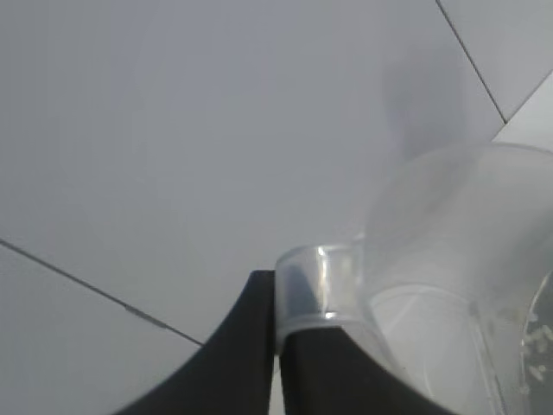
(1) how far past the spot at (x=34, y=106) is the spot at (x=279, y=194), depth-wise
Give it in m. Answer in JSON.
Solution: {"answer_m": 0.112}
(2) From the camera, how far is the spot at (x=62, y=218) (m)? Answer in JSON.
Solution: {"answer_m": 0.324}
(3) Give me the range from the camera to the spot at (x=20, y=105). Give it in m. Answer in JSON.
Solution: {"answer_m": 0.283}
